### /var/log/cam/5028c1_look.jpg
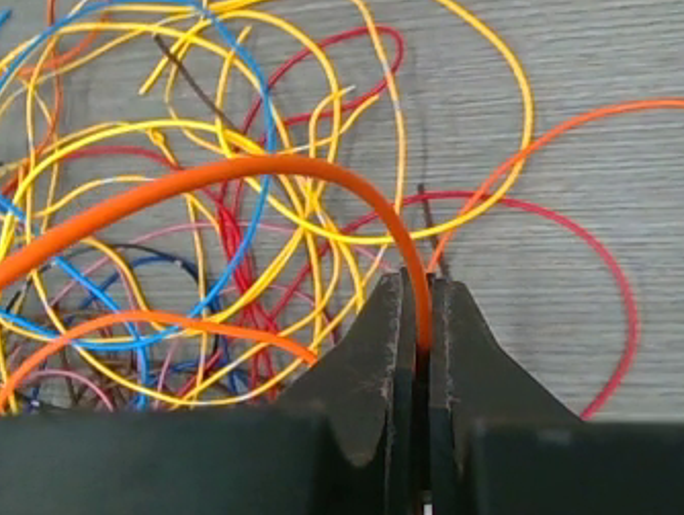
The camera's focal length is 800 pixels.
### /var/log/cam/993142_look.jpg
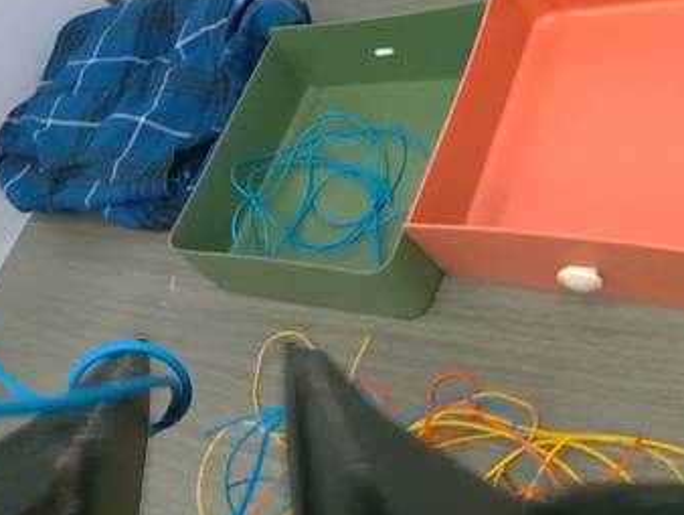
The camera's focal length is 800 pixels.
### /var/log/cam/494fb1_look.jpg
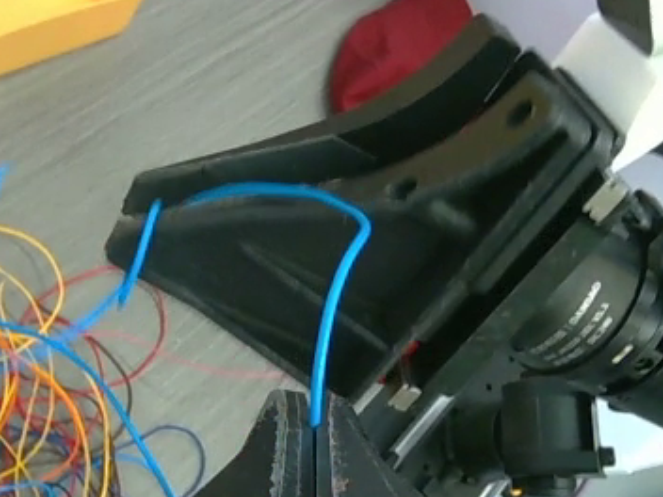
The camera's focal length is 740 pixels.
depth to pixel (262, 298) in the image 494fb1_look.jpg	205 millimetres
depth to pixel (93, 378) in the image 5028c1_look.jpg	293 millimetres
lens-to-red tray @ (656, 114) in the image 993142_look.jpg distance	476 millimetres
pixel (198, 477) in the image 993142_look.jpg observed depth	497 millimetres
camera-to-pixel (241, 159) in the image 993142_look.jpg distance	599 millimetres
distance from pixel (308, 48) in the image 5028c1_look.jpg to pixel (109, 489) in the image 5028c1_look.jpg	253 millimetres
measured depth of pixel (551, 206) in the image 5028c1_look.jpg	248 millimetres
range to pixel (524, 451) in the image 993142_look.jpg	416 millimetres
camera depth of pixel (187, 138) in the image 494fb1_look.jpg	566 millimetres
